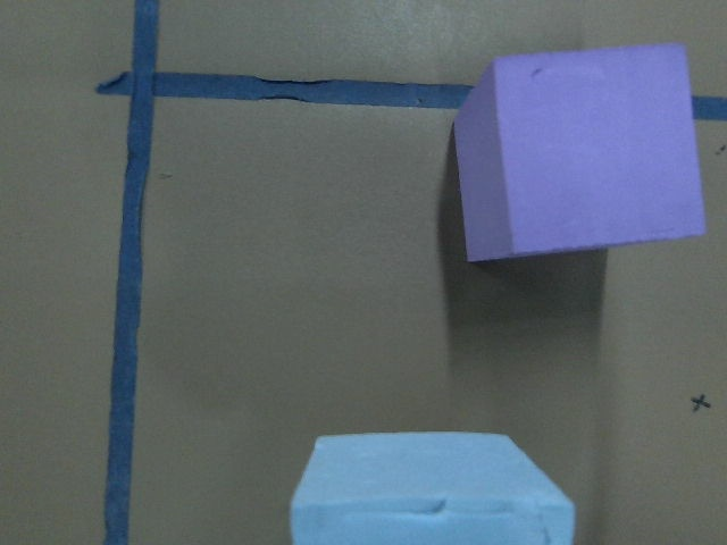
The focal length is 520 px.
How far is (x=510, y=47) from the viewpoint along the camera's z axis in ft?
0.745

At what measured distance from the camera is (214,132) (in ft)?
0.724

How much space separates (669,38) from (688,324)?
126 millimetres

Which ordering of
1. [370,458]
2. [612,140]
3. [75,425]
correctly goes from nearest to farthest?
[370,458] → [612,140] → [75,425]

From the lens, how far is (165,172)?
21.9 centimetres

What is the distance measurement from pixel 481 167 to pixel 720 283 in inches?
5.02

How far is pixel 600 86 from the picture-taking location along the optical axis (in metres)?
0.166

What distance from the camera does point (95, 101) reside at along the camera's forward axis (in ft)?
0.718

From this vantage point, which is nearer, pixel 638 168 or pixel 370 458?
pixel 370 458

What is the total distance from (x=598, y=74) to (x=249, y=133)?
0.135 m

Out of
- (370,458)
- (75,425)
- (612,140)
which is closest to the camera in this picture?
(370,458)

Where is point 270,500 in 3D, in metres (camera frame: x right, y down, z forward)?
(-0.039, 0.096, 0.218)

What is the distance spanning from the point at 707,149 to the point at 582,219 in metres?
0.111

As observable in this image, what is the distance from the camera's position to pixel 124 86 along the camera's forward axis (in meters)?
0.219

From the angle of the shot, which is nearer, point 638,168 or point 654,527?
point 638,168

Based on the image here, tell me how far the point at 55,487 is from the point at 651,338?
25.8 cm

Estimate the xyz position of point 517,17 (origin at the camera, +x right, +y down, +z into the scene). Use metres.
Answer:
(0.067, -0.110, 0.227)

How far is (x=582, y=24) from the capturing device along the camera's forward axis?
0.229 meters

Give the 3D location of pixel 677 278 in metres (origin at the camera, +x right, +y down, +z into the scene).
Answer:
(0.137, 0.004, 0.228)

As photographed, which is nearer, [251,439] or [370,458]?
[370,458]

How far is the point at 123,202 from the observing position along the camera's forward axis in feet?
0.714

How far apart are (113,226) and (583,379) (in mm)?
209

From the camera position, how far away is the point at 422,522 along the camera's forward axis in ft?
0.366
